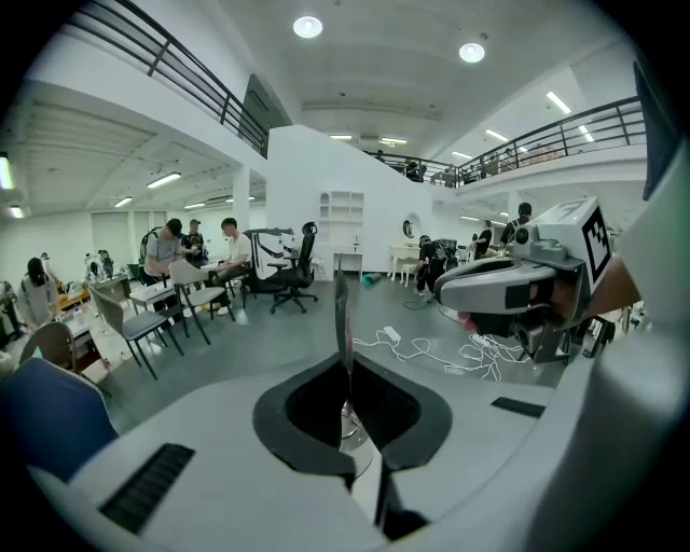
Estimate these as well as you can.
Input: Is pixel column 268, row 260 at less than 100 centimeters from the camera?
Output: no
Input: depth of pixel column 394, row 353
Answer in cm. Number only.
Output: 150.2
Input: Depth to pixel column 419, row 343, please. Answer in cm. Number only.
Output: 163.0
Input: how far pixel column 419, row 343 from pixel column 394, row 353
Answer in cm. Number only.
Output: 35.9
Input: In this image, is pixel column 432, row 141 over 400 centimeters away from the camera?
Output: yes
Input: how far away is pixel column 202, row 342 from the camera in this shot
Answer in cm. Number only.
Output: 139.5
